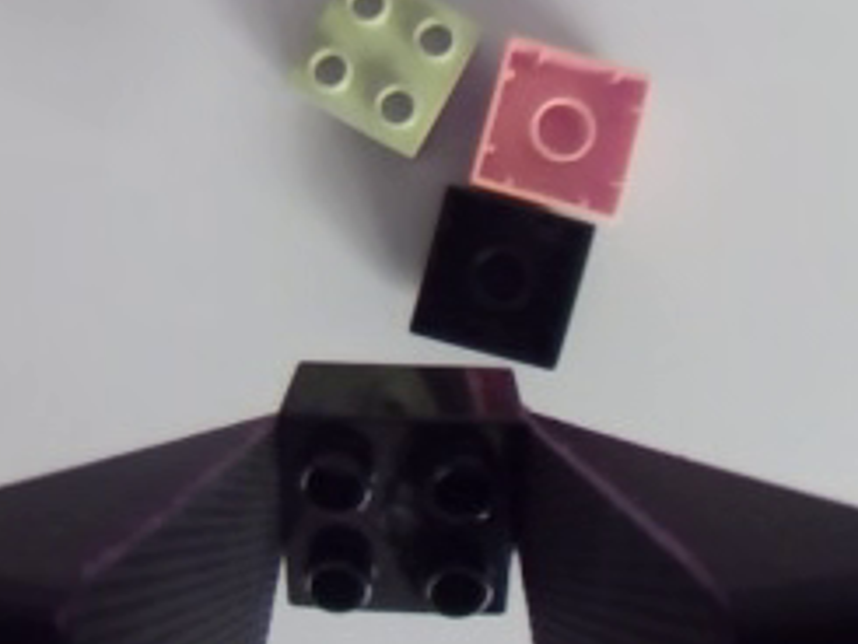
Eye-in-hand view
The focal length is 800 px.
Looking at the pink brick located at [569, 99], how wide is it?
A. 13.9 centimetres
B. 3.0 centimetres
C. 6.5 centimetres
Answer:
B.
